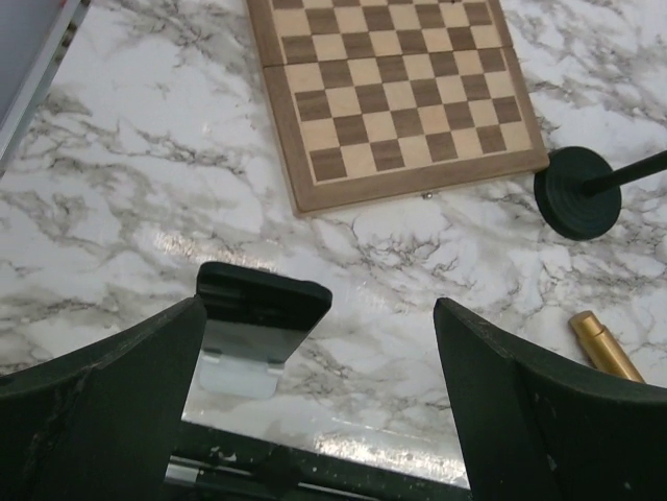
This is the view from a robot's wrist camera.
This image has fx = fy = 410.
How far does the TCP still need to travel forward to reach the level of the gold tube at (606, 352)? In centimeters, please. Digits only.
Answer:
11.3
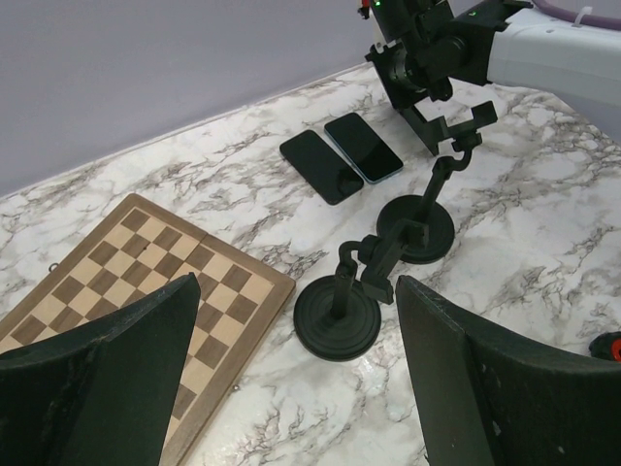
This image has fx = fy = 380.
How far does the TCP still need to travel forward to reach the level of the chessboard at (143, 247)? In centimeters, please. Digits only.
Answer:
23.9
